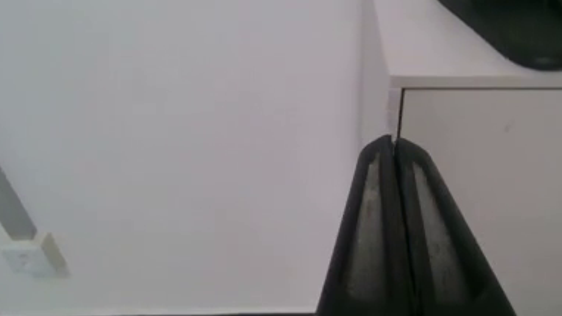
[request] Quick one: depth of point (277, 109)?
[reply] approximately 29.1 in
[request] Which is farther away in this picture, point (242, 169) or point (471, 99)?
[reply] point (242, 169)
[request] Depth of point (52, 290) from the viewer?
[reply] approximately 40.3 in
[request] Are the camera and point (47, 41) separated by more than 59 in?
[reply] no
